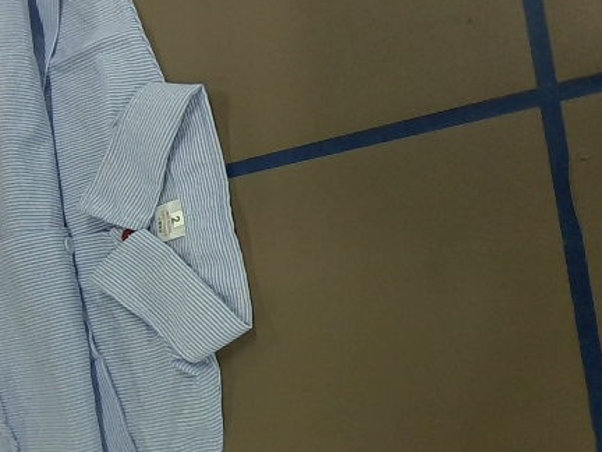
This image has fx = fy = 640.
| distance camera to pixel [94, 177] (inches) | 17.5 |
| distance camera to pixel [165, 81] (inches) | 17.5 |
| distance camera to pixel [422, 267] (inches) | 14.5 |
| distance camera to pixel [20, 388] (inches) | 18.0 |
